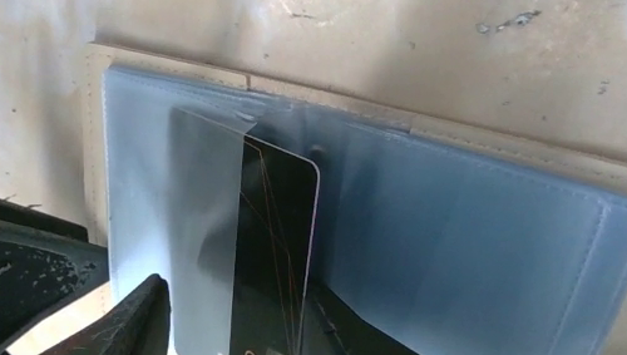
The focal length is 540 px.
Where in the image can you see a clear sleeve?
[470,243]

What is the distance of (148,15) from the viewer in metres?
0.152

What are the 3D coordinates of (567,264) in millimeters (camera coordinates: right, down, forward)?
(52, 18, 117)

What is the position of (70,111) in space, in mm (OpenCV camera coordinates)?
(-83, -23, 178)

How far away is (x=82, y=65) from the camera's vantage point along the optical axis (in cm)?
16.9

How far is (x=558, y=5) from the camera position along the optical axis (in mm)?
108

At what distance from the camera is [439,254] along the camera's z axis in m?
0.124

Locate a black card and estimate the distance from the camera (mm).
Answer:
(271, 269), 134 mm

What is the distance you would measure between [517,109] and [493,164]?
0.012 m

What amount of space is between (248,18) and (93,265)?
95 millimetres

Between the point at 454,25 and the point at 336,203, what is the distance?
0.154ft

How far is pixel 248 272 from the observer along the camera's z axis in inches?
5.49

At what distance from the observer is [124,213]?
6.73 inches

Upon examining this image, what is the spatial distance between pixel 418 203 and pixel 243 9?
64 mm

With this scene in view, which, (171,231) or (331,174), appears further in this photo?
(171,231)

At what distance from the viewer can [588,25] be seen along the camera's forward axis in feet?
0.350

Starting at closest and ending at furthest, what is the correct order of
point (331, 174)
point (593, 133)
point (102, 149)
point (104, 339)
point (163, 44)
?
point (104, 339), point (593, 133), point (331, 174), point (163, 44), point (102, 149)

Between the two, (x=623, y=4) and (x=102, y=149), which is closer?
(x=623, y=4)

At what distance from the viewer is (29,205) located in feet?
0.676
